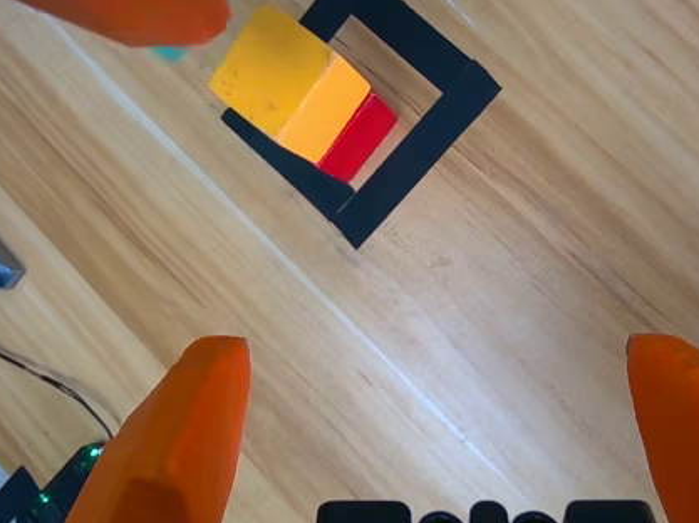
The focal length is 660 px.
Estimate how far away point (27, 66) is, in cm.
36.6
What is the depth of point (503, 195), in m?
0.305
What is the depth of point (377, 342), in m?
0.322
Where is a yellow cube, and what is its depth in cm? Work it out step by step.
Pixel: (282, 77)
Endpoints: (235, 44), (346, 124)
Span in the image = √((346 - 235)² + (124 - 44)²) = 137 px
Actual span ≈ 5.2 cm
Distance from the camera = focal length · actual span / span in the image = 660 · 5.2 / 137 = 25.1 cm
